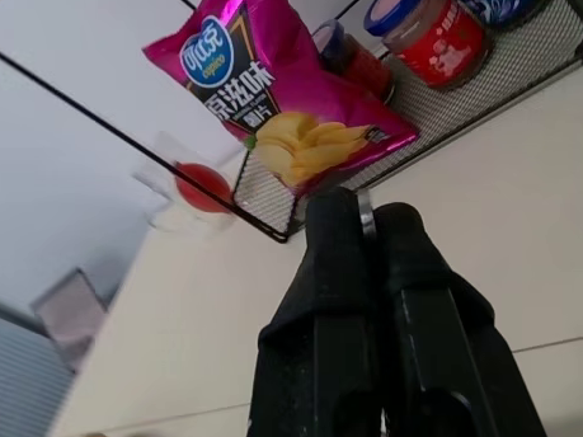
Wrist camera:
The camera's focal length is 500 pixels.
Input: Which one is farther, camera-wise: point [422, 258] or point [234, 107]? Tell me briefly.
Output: Depth comparison of point [422, 258] and point [234, 107]: the farther is point [234, 107].
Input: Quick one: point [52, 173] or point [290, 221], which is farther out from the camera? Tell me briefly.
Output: Comparing point [52, 173] and point [290, 221], the more distant object is point [52, 173].
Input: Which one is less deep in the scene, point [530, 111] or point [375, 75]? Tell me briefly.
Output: Out of point [530, 111] and point [375, 75], closest to the camera is point [530, 111].
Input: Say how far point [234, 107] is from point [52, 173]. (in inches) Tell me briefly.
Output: From point [234, 107] to point [52, 173] it is 26.7in.
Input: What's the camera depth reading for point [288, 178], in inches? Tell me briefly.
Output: From where the picture was taken, point [288, 178] is about 17.4in away.
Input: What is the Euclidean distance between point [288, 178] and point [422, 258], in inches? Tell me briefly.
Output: The segment joining point [288, 178] and point [422, 258] has a length of 14.5in.
